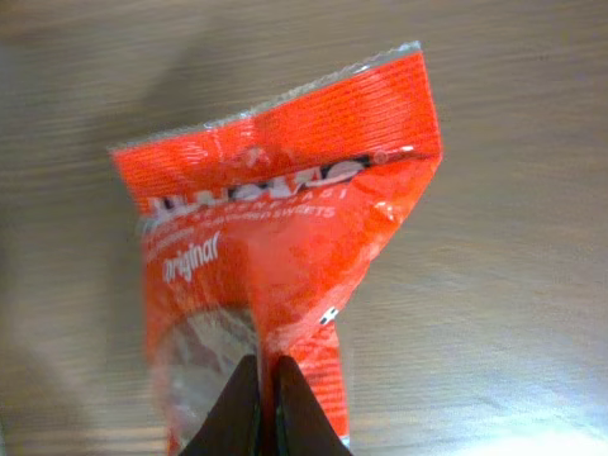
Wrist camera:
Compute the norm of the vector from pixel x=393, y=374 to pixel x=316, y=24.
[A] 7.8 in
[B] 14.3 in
[A]
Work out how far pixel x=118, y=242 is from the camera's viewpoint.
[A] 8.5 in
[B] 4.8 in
[A]
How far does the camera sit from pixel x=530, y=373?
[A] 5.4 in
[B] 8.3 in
[B]
